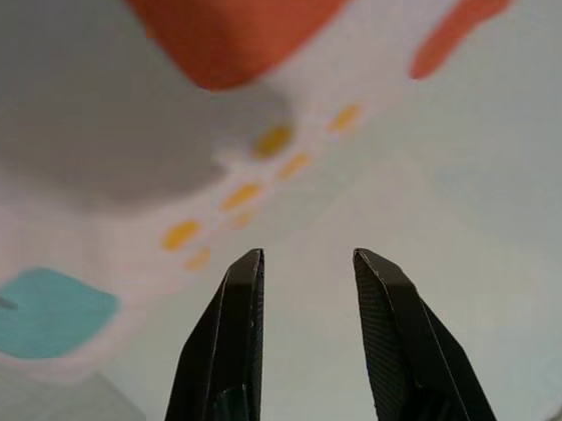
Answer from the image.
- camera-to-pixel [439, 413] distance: 7 cm
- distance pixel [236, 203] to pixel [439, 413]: 11 cm
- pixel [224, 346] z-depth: 7 cm
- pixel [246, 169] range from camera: 16 cm
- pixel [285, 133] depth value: 16 cm
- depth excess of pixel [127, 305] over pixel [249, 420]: 8 cm
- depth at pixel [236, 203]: 16 cm
